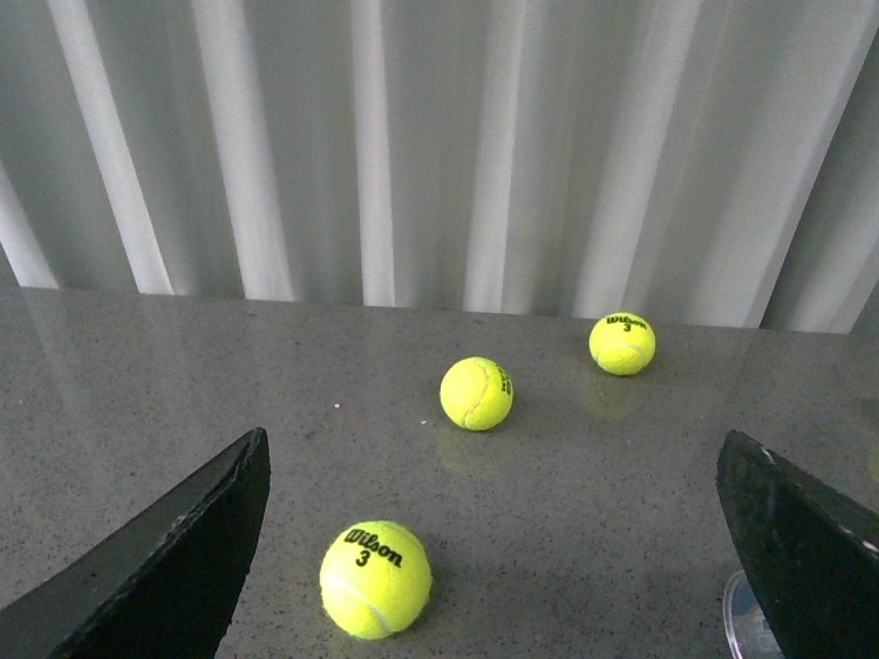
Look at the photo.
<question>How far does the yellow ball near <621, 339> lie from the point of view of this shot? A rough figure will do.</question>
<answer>Around 58 centimeters</answer>
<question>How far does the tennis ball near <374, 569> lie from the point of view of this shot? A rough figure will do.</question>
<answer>Around 32 centimeters</answer>
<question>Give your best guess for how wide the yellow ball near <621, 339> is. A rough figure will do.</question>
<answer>Around 7 centimeters</answer>
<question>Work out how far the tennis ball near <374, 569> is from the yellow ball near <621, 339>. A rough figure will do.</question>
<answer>Around 37 centimeters</answer>
